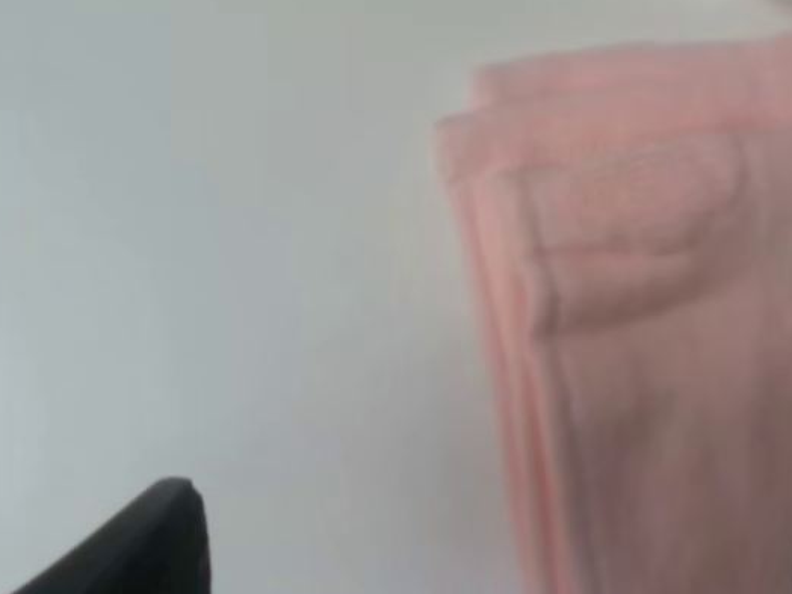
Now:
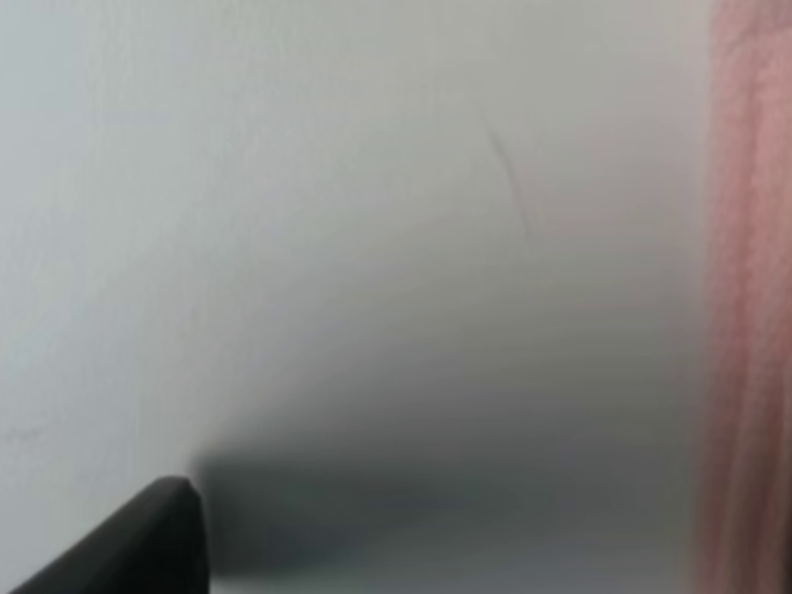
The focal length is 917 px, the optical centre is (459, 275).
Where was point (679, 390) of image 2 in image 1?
[468, 375]
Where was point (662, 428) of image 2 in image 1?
[463, 402]
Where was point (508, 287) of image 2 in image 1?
[360, 322]
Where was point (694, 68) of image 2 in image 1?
[443, 192]
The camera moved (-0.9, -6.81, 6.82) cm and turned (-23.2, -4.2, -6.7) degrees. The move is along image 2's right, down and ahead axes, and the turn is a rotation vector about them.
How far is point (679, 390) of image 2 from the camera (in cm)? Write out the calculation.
In image 1: (468, 375)
Lens distortion: small
Corrected for the turn = (468, 375) rotated by (23.2, 4.2, 6.7) degrees = (548, 0)
Shift in y = 0 - 390 = -390 px
Pixels from centre = 0 - 275 = -275 px
Depth = (focal length · move down - pixels from centre · move ahead) / shift = (917 · (-6.81) - (-275) · 6.82) / (-390) = (-6244.77 - (-1875.5)) / (-390) = -4369.27 / (-390) = 11.2 cm
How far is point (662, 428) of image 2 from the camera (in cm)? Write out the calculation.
In image 1: (463, 402)
Lens distortion: small
Corrected for the turn = (463, 402) rotated by (23.2, 4.2, 6.7) degrees = (539, 28)
Shift in y = 28 - 428 = -400 px
Pixels from centre = 28 - 275 = -247 px
Depth = (focal length · move down - pixels from centre · move ahead) / shift = (917 · (-6.81) - (-247) · 6.82) / (-400) = (-6244.77 - (-1684.54)) / (-400) = -4560.23 / (-400) = 11.4 cm
